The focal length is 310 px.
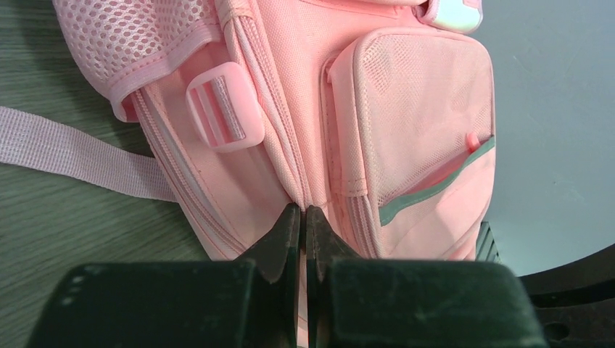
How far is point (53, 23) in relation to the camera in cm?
16.4

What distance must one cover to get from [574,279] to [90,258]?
23.5cm

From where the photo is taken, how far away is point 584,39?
1.549ft

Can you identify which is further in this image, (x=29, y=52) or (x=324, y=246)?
(x=29, y=52)

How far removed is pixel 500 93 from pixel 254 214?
1.890ft

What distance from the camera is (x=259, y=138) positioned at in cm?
12.3

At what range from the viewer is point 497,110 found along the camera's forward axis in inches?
22.32

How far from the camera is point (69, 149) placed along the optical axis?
0.158 m

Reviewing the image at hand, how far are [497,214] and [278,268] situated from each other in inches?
26.95

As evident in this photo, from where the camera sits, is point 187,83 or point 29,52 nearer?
point 187,83

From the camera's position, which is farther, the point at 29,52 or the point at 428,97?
the point at 428,97

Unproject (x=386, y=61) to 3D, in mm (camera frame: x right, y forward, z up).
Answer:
(41, 162, 59)

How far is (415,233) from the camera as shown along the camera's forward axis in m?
0.189

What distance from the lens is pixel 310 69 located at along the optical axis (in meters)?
0.143

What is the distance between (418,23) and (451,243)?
0.153 meters

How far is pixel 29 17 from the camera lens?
0.159 metres

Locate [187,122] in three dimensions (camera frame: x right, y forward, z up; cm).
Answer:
(-5.3, 13.7, 2.3)
